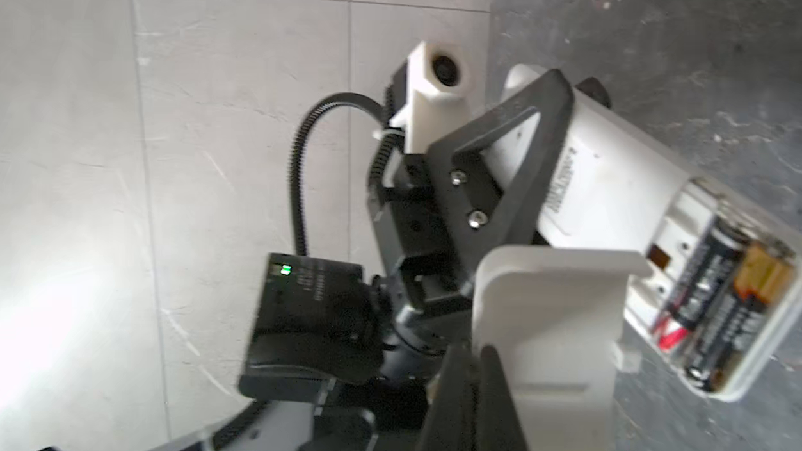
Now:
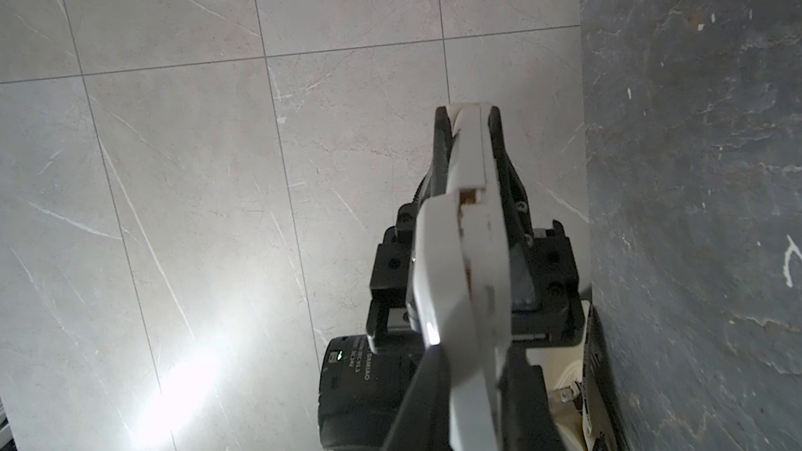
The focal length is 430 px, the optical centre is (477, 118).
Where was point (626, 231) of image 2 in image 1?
hidden
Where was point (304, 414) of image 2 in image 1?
[138, 410]
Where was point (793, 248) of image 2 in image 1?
hidden
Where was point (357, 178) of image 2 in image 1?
[233, 138]
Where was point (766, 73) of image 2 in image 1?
[660, 44]
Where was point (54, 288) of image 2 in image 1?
out of view
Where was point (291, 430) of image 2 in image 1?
[116, 430]
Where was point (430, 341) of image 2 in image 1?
moved
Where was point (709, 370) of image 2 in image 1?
hidden
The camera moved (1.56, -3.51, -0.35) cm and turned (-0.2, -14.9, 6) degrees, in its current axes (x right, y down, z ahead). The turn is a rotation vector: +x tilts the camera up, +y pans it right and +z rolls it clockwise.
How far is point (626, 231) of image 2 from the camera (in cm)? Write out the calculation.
Match in image 1: hidden, so can't triangulate
Depth ≈ 44.8 cm
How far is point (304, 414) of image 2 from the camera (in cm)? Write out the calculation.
Match in image 1: (138, 410)
Lens distortion: small, but non-square pixels can throw off triangulation
Depth ≈ 70.3 cm
